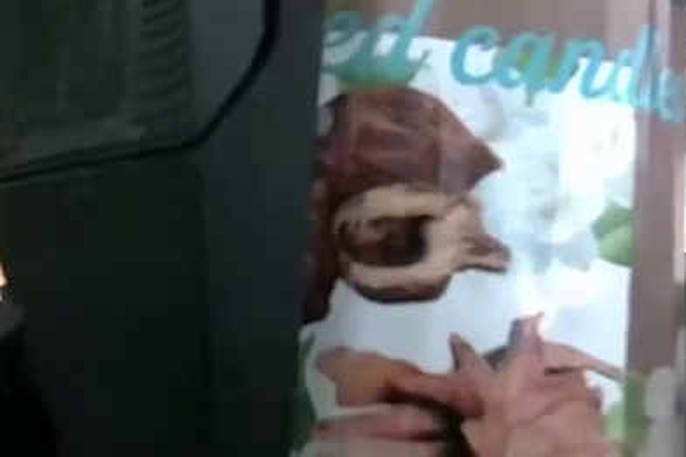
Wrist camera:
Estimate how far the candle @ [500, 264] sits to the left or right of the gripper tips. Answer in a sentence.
Centering the tool tip on the candle @ [500, 264] calls for a sideways translation of 0.007 meters right.

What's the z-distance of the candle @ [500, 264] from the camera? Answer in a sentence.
The photo places the candle @ [500, 264] at a depth of 0.052 meters.

